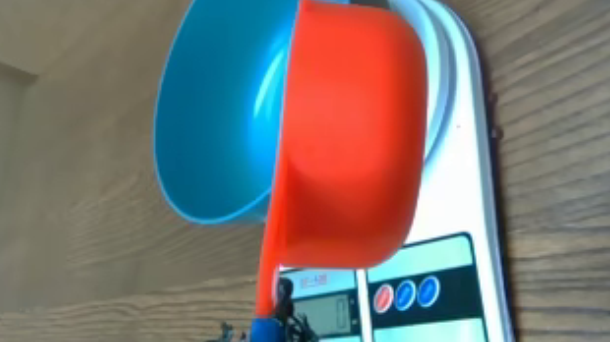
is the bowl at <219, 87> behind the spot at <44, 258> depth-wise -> no
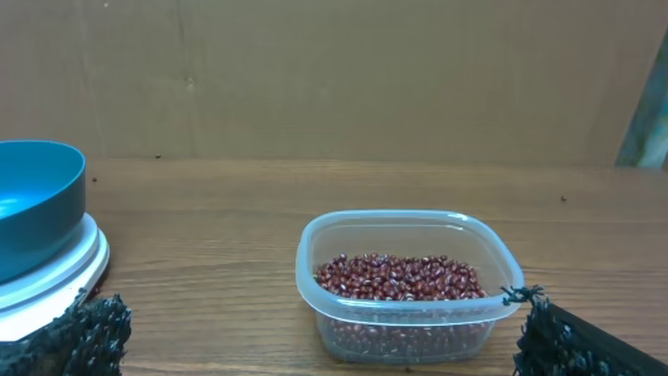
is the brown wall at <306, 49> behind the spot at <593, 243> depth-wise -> yes
